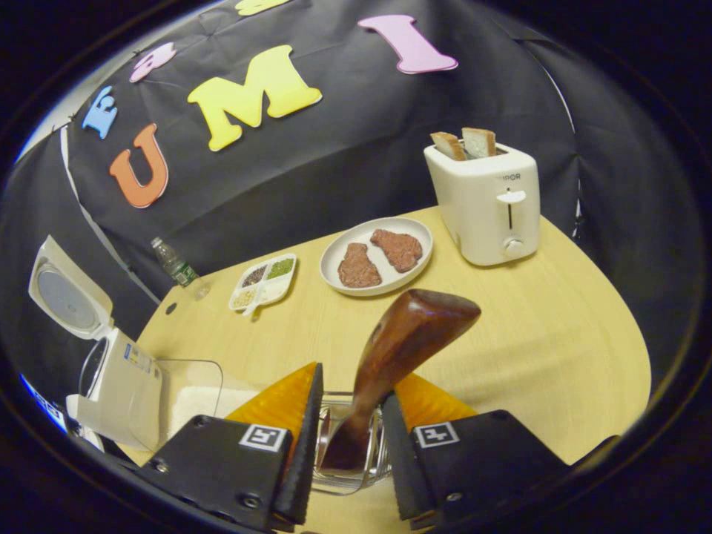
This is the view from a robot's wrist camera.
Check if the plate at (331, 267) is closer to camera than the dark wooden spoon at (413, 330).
No
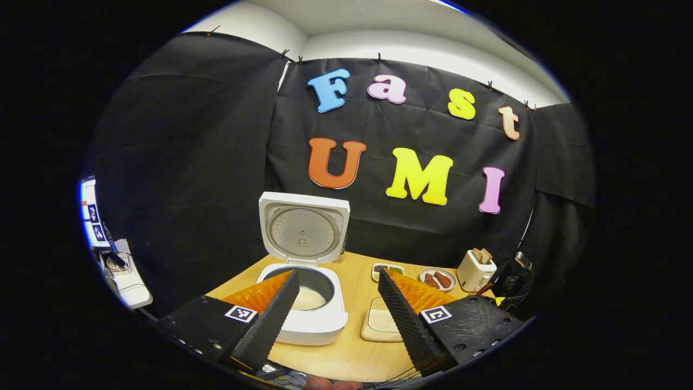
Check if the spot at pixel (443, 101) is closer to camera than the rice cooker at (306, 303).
No
